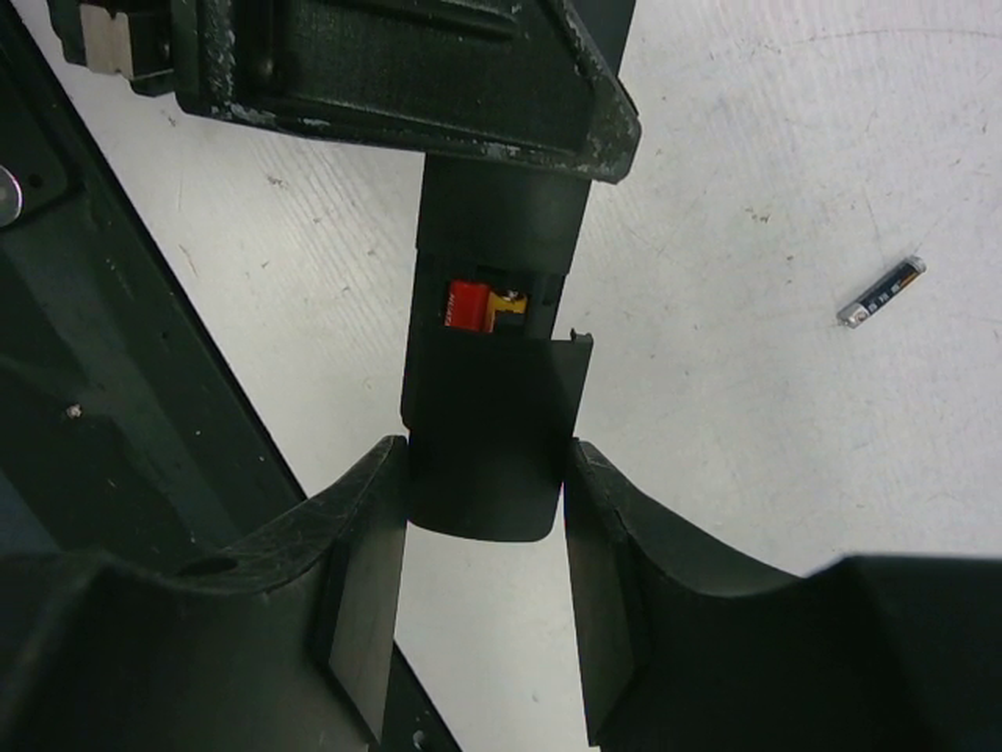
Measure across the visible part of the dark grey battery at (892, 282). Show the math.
Actual size: about 4.5 cm
Edges: (843, 323), (921, 260)
Size in pixels = sqrt((921 - 843)^2 + (323 - 260)^2) = 100 px
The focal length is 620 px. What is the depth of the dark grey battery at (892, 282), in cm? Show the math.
Depth = focal length * actual size / size in pixels = 620 * 4.5 / 100 = 27.9 cm
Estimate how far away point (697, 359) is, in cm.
30.9
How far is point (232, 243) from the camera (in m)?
0.291
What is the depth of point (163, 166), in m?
0.281
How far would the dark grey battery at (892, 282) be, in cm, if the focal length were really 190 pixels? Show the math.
Depth = focal length * actual size / size in pixels = 190 * 4.5 / 100 = 8.6 cm
